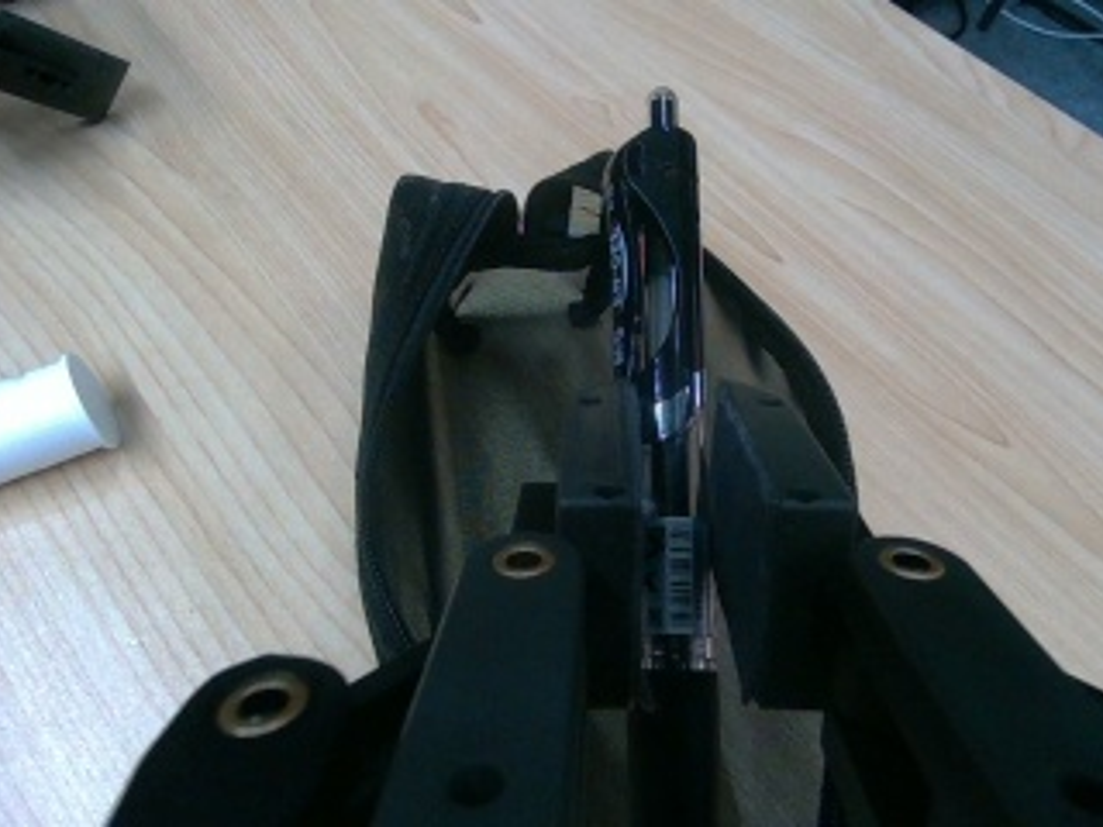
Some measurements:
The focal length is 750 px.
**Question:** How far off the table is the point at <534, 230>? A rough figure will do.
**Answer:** 39 millimeters.

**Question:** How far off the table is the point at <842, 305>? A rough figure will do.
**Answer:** 0 millimeters.

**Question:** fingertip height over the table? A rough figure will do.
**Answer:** 96 millimeters.

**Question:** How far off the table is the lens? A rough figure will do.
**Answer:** 193 millimeters.

